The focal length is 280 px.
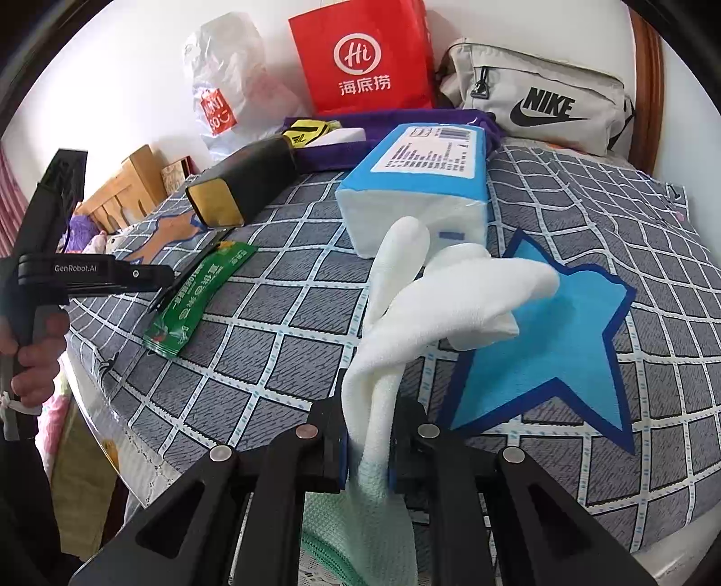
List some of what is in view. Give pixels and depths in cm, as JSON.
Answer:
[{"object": "pale green cuff", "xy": [373, 522], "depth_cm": 7.4}, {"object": "light blue star", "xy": [554, 342], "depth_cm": 11.8}]

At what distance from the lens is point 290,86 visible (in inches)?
17.56

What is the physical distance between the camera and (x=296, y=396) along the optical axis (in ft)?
0.438

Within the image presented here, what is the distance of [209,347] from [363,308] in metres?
0.108

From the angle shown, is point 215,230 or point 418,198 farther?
point 215,230

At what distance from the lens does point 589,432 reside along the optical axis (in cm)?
8.7

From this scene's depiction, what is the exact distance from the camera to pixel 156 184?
0.721 meters

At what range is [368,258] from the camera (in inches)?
7.46

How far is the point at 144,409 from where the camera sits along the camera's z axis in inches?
5.26

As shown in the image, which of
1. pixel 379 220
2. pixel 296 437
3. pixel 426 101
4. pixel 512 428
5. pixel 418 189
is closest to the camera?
pixel 296 437

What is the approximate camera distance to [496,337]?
113 millimetres

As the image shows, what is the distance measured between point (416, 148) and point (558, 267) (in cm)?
13.0

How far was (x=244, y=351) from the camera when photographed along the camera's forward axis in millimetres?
157

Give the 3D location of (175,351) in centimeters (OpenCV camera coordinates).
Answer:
(-13.7, 3.2, 16.3)

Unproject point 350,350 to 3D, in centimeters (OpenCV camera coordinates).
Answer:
(-0.8, 2.3, 14.5)

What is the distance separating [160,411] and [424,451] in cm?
16.4

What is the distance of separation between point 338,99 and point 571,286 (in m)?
0.498
